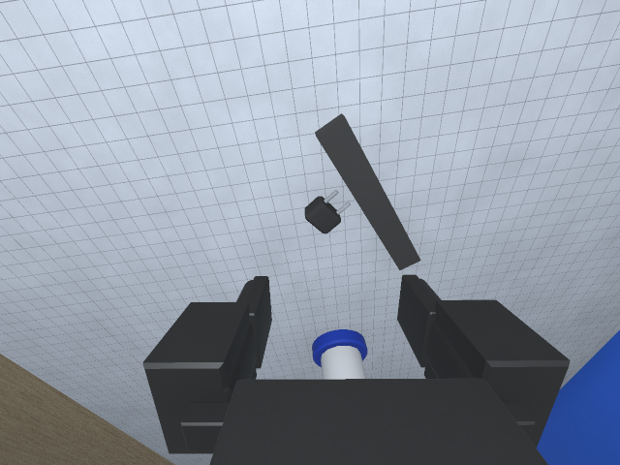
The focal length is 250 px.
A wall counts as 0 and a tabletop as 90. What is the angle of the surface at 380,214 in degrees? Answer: About 90 degrees
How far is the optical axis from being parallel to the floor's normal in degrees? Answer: About 35 degrees
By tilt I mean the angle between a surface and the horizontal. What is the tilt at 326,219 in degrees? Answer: About 1 degree
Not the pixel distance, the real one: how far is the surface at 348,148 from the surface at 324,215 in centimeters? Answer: About 7 cm
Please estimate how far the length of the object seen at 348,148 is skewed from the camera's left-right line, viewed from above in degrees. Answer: About 57 degrees
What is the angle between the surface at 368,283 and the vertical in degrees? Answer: About 90 degrees
